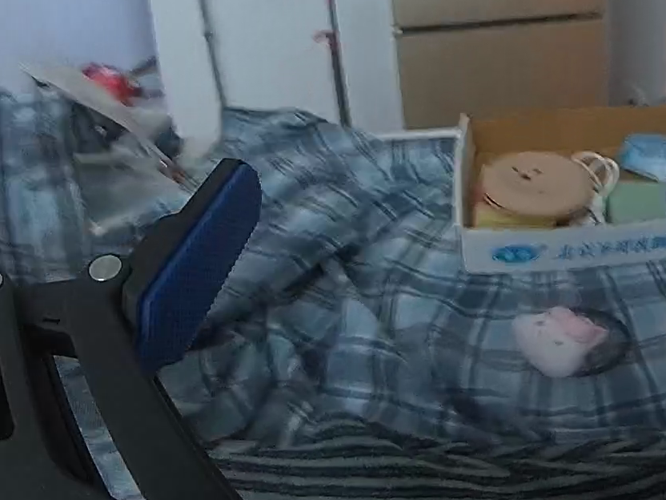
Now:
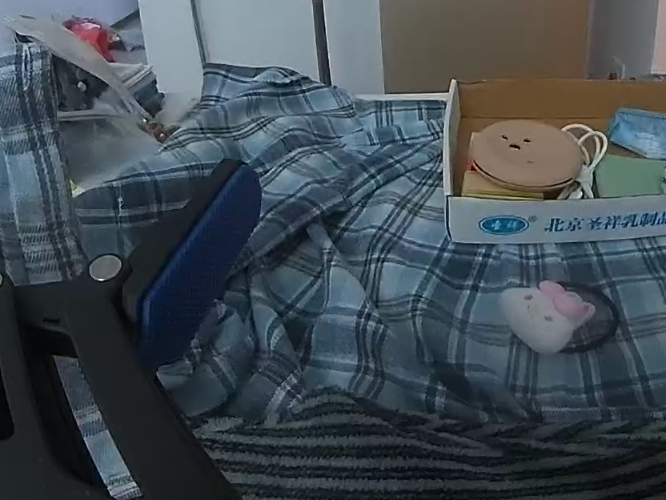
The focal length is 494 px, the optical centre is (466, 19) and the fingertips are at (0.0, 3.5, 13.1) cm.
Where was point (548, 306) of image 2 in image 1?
[558, 331]
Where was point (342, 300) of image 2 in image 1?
[357, 331]
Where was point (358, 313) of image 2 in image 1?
[373, 343]
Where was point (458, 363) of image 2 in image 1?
[470, 388]
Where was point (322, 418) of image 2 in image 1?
[333, 441]
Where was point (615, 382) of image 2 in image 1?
[627, 403]
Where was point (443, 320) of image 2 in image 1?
[457, 348]
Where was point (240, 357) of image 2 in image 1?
[257, 386]
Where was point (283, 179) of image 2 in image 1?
[299, 218]
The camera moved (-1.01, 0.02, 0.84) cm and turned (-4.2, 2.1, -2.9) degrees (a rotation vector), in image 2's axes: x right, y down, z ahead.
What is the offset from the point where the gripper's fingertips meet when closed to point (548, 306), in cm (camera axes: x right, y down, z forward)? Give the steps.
Same point in image 1: (558, 331)
Lens distortion: large, but it has little effect on this depth
Corrected for the turn = (558, 331) rotated by (4.2, -2.1, 2.9) degrees = (522, 285)
Shift in x = 522 - 548 = -26 px
Pixels from centre = 522 - 466 = 56 px
Depth = (focal length × move right - pixels from centre × move ahead) / shift = (494 × (-1.01) - 56 × 0.84) / (-26) = (-498.94 - 47.04) / (-26) = -545.98 / (-26) = 21.0 cm
Right of the camera ≈ 4.0 cm
Down from the camera ≈ 14.1 cm
Offset = (right, down, depth) - fingertips = (4.0, 14.1, 21.0) - (0.0, 3.5, 13.1) = (4.0, 10.6, 7.9) cm
If I closed now, would that point be between the fingertips? no
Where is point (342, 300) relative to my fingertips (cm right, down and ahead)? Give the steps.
Same point in image 1: (357, 331)
Lens distortion: too large to triangulate
Estimated depth ≈ 22.3 cm
Right of the camera ≈ -6.5 cm
Down from the camera ≈ 14.8 cm
Offset = (right, down, depth) - fingertips = (-6.5, 14.8, 22.3) - (0.0, 3.5, 13.1) = (-6.5, 11.3, 9.2) cm
If I closed now, would that point be between the fingertips? no
